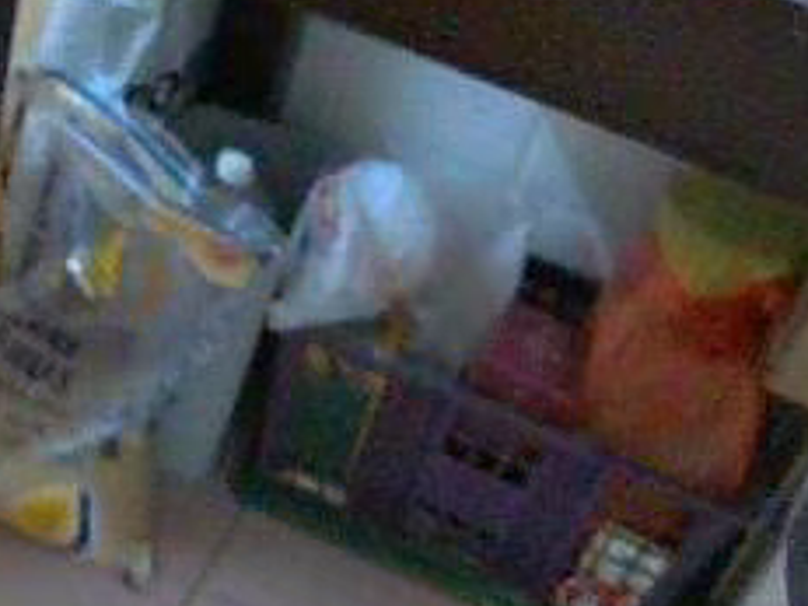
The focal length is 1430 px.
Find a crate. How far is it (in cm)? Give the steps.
Position in the image: (508, 495)
Edges: (264, 440), (742, 530)
Size in pixels = √((742 − 264)² + (530 − 440)²) = 486 px
Physical size ≈ 39.7 cm
Depth = focal length × physical size / size in pixels = 1430 × 39.7 / 486 = 116.8 cm
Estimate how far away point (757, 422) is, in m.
1.11
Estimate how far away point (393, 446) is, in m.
1.19
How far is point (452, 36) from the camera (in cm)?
55.2
